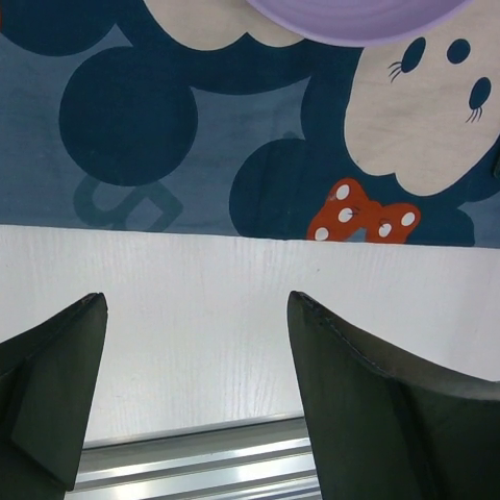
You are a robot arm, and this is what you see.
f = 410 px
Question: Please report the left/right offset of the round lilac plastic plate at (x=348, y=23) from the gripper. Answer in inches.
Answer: Right: 3.1 in

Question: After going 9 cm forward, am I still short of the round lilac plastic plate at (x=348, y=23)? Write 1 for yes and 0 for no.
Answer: 1

